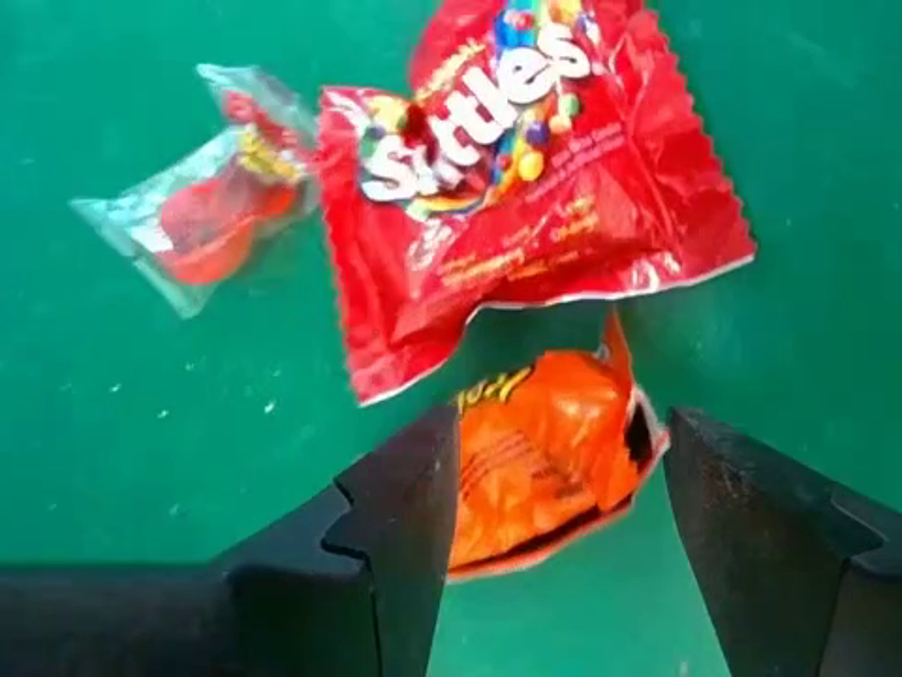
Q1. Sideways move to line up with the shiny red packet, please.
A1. Left by 1.0 cm.

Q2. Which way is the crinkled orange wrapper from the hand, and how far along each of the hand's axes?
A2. Left by 0.8 cm; down by 0.8 cm; forward by 0.5 cm.

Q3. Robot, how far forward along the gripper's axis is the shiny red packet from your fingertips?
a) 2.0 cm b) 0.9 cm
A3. a)

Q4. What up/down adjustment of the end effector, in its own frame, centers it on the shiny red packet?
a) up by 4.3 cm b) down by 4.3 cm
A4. a)

